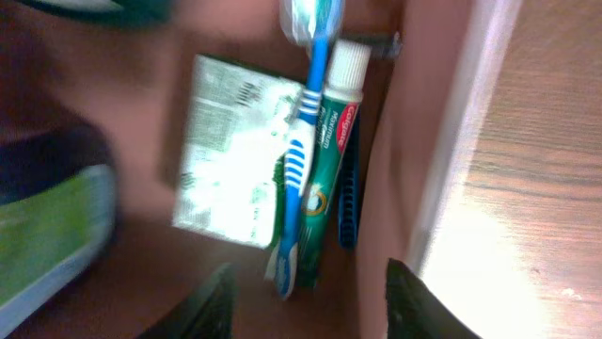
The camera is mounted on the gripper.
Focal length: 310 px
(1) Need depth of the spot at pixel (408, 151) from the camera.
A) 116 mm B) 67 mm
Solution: A) 116 mm
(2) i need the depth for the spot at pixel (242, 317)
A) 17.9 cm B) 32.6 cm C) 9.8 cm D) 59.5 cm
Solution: A) 17.9 cm
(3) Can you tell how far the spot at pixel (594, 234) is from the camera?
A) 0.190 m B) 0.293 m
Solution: A) 0.190 m
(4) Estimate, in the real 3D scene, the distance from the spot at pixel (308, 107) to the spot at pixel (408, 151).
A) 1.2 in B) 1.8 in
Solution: B) 1.8 in
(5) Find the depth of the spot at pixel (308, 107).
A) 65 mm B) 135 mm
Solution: B) 135 mm
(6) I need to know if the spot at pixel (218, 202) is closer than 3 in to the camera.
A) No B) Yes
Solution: A) No
